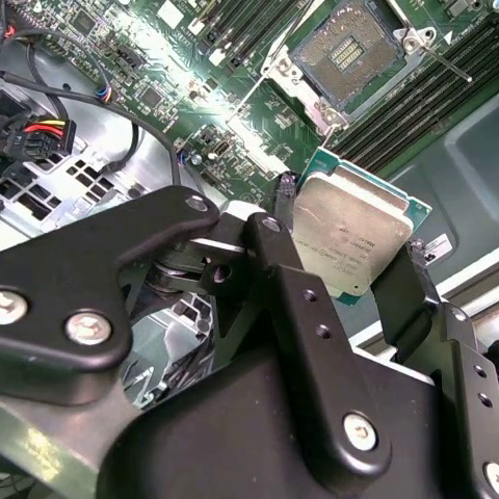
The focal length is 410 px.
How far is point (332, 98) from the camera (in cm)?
28.8
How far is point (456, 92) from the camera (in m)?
0.29
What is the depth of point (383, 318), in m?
0.14
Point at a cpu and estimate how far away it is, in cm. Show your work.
Position in the image: (349, 231)
Edges: (294, 200), (392, 258)
Size in the image = sqrt((392 - 294)**2 + (258 - 200)**2) = 114 px
True size ~ 4.2 cm
Distance = focal length * true size / size in the image = 410 * 4.2 / 114 = 15.1 cm
